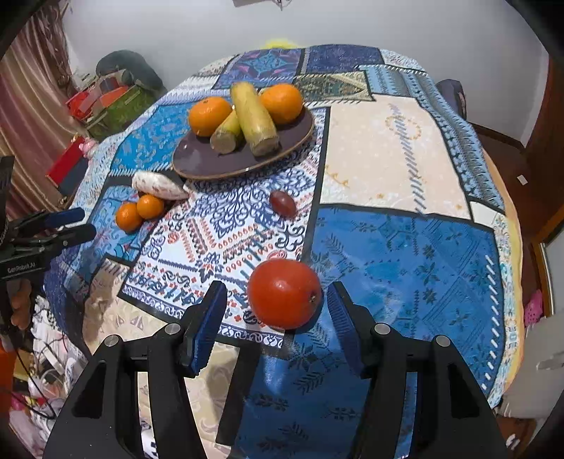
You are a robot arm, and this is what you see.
[request] Please work out how wide the red tomato at column 282, row 289 is. Use a full sentence.
[reply] Edge to edge, the red tomato at column 282, row 289 spans 4.9 centimeters.
[request] Find which of the small orange at column 210, row 112 and the red tomato at column 282, row 289 lies farther from the camera. Use a full sentence.
[reply] Of the pair the small orange at column 210, row 112 and the red tomato at column 282, row 289, the one farther out is the small orange.
[request] So how far away from us is the brown plate at column 194, row 160 in this picture? Use a full sentence.
[reply] The scene depth at the brown plate at column 194, row 160 is 26.9 centimeters.
